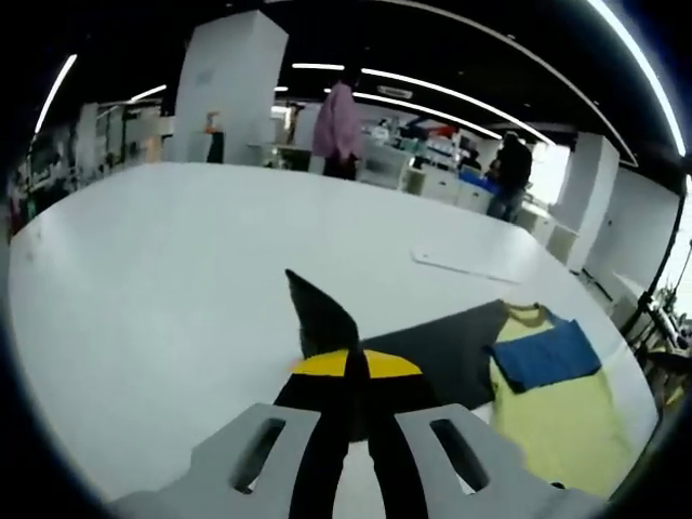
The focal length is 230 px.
Which is the far one, the spot at pixel column 534, row 217 or the grey sleeve at column 443, row 353?
spot at pixel column 534, row 217

Guess how far the spot at pixel column 193, row 218 is from the lens. (Unit: m)
0.454

Work out how far the spot at pixel column 225, row 81 is from the camera's viewpoint. (Unit: m)
1.715

Would you say the spot at pixel column 397, row 187 lies more than 5m from where the camera is?
no

Would you say the spot at pixel column 461, row 252 lies more than 0.32m from where the camera is?
yes

Is the spot at pixel column 328, row 240 less than 0.32m away from where the picture was taken?
no

What's the distance to the spot at pixel column 507, row 361 from the camera position? (Unit: m)
0.233

